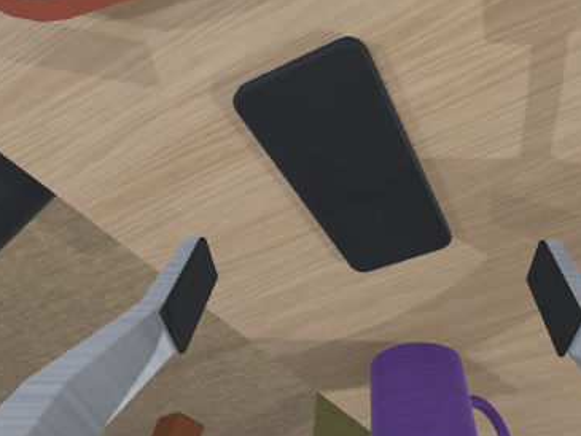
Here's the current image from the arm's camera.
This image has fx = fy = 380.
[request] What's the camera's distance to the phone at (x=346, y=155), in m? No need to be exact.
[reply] 0.19
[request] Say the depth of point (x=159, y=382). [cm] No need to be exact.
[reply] 244
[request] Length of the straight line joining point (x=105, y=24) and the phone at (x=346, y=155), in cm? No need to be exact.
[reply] 12
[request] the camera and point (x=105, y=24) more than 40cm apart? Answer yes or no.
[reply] no
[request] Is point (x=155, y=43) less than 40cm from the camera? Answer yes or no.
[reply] yes
